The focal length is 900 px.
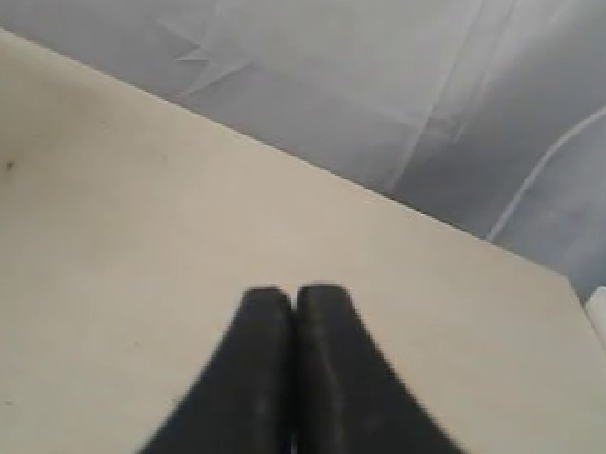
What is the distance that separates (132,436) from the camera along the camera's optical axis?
1.328ft

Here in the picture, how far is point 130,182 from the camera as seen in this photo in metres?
0.58

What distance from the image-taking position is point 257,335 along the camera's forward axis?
10.2 centimetres

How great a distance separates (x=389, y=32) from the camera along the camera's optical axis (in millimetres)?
784

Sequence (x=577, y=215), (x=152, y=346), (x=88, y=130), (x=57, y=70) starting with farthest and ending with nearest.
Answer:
(x=577, y=215) > (x=57, y=70) > (x=88, y=130) > (x=152, y=346)

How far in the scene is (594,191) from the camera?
0.87 metres

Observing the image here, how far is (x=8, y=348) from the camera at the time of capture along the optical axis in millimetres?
412

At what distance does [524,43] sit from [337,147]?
0.20 meters

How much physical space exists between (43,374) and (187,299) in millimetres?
109

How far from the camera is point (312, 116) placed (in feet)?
2.73

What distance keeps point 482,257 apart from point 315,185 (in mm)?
151

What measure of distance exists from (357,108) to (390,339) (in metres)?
0.32

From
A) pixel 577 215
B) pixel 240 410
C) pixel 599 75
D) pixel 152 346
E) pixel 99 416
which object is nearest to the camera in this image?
pixel 240 410

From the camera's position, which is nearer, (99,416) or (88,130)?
(99,416)

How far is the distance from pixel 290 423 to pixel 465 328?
542mm

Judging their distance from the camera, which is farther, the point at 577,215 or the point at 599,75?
the point at 577,215

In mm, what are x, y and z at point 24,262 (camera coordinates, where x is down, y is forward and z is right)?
(18, 463, -141)

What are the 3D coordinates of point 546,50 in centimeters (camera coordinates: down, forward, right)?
(-15.5, 78.6, 21.5)

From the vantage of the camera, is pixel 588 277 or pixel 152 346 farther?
pixel 588 277

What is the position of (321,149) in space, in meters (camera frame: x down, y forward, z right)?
(-0.074, 0.853, 0.017)

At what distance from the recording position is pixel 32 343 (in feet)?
1.38

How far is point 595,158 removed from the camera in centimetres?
84.8

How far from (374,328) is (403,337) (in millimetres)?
22
